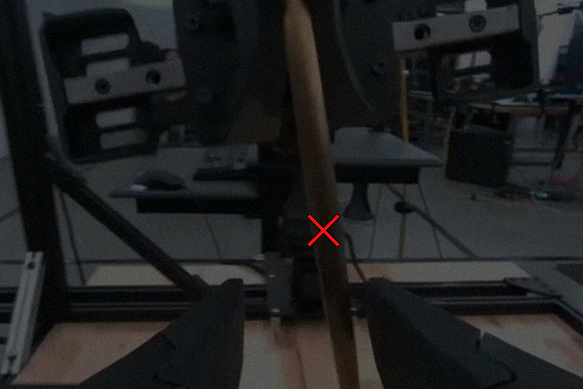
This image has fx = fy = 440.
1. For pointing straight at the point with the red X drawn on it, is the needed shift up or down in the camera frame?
Up
